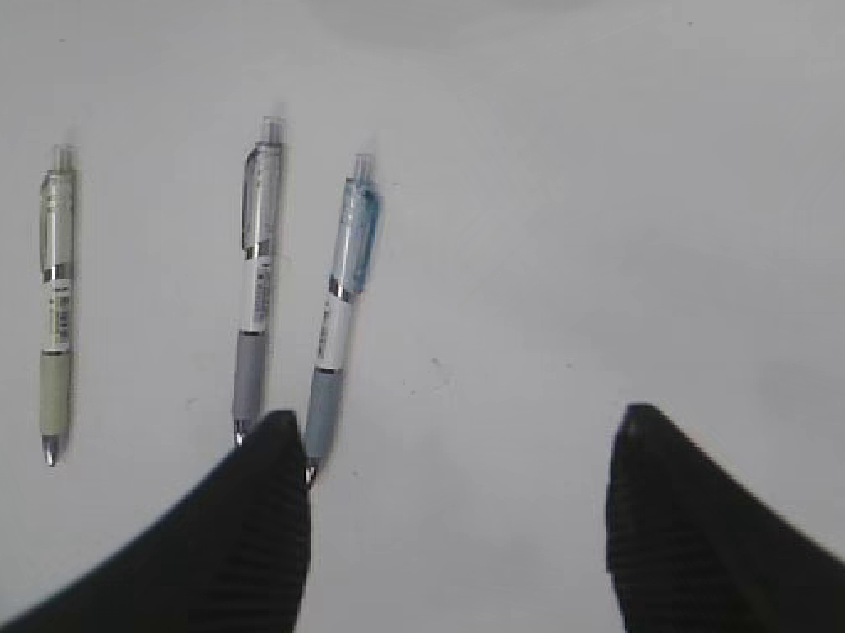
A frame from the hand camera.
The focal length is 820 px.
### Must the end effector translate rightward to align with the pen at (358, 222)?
No

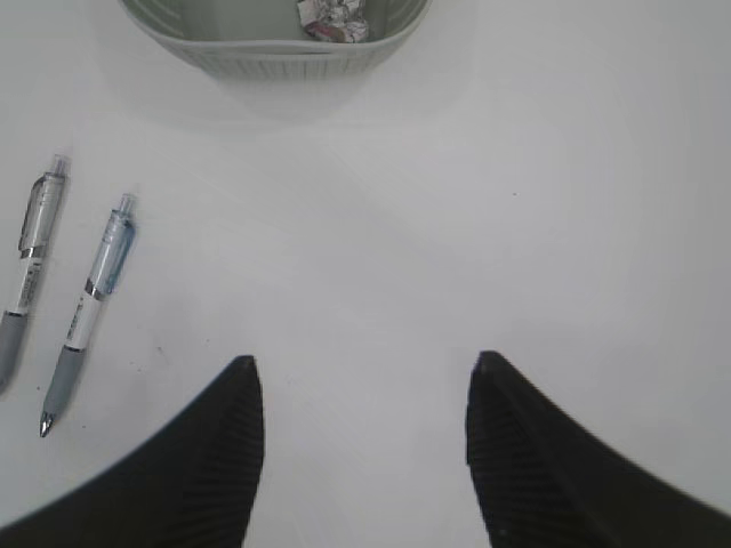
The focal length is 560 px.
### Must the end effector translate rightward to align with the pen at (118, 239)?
No

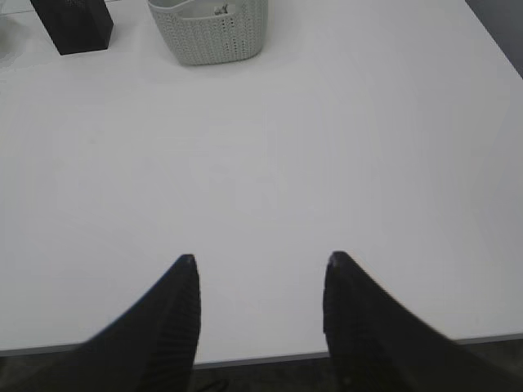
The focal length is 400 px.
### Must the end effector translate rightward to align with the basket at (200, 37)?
No

